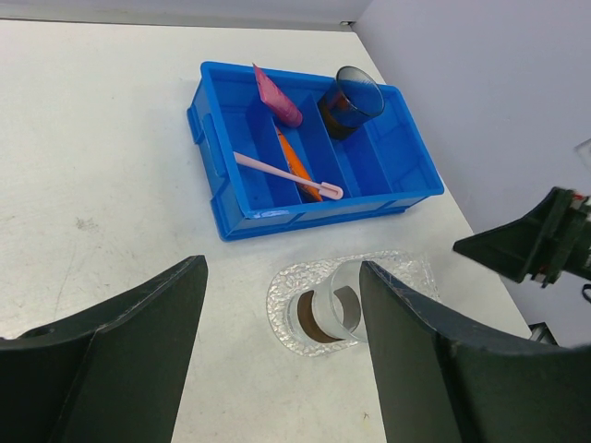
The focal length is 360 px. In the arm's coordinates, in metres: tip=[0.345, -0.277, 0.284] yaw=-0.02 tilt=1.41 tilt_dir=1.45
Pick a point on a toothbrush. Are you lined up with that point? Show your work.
Toothbrush: at (327, 189)
Where the gripper would land if it went straight down: (154, 353)
Gap right in the image ~ 0.141 m
Gap up in the image ~ 0.183 m
Image right, in the arm's axes = (cos(yaw), sin(yaw)) = (cos(-0.02), sin(-0.02)) = (1.000, -0.020)
Image up, in the arm's axes = (-sin(yaw), cos(yaw)) = (0.020, 1.000)
Move = gap right * image right + gap up * image up = 0.141 * (1.000, -0.020) + 0.183 * (0.020, 1.000) = (0.145, 0.180) m
New position = tip + move = (0.345, -0.277) + (0.145, 0.180) = (0.490, -0.097) m
Length of the move = sqrt(0.145**2 + 0.180**2) = 0.231 m
Lined up (within 0.02 m)? 0.231 >= 0.02, so no
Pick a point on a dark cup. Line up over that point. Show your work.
Dark cup: at (354, 101)
Where the gripper would land if it went straight down: (154, 353)
Gap right in the image ~ 0.190 m
Gap up in the image ~ 0.348 m
Image right, in the arm's axes = (cos(yaw), sin(yaw)) = (cos(-0.02), sin(-0.02)) = (1.000, -0.020)
Image up, in the arm's axes = (-sin(yaw), cos(yaw)) = (0.020, 1.000)
Move = gap right * image right + gap up * image up = 0.190 * (1.000, -0.020) + 0.348 * (0.020, 1.000) = (0.197, 0.344) m
New position = tip + move = (0.345, -0.277) + (0.197, 0.344) = (0.542, 0.067) m
Length of the move = sqrt(0.197**2 + 0.344**2) = 0.396 m
Lined up before moving (within 0.02 m)? 0.396 >= 0.02, so no
